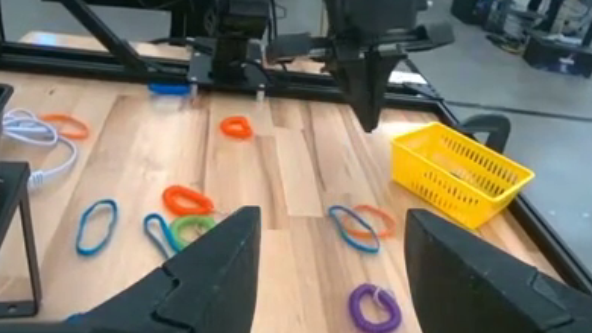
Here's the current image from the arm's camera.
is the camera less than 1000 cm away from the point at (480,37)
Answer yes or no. yes
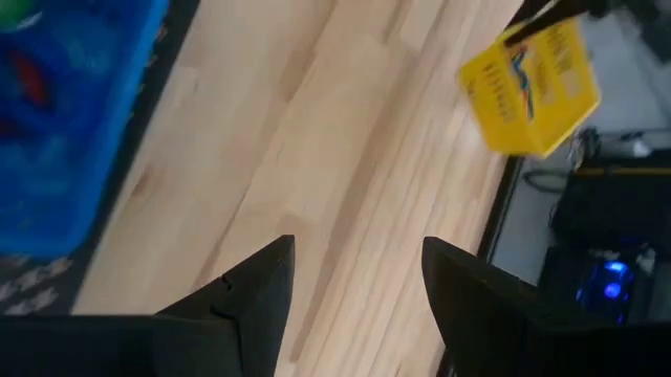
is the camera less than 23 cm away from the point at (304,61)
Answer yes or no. no
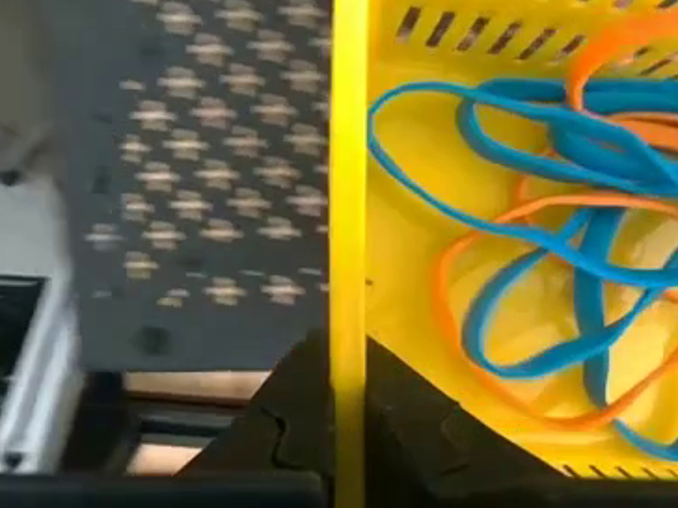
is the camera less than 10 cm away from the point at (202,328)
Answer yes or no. no
